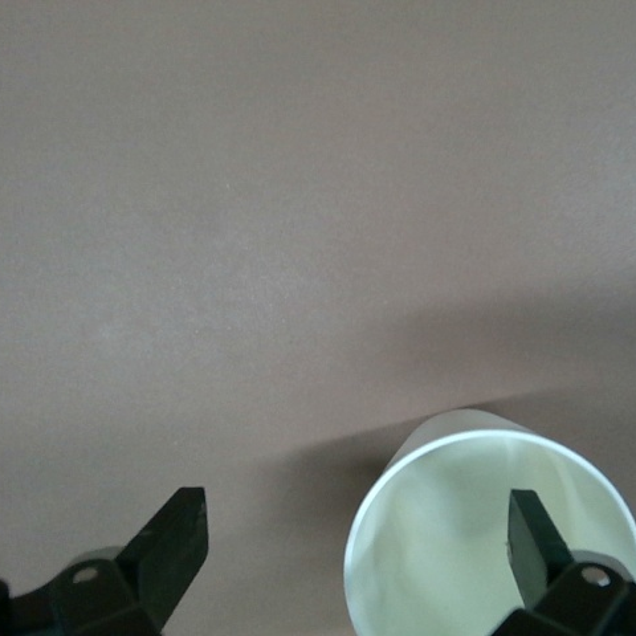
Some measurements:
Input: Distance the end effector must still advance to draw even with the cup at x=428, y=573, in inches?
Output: 0.9 inches along the approach axis.
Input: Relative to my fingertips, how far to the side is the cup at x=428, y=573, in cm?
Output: Probably 2.5 centimeters right.
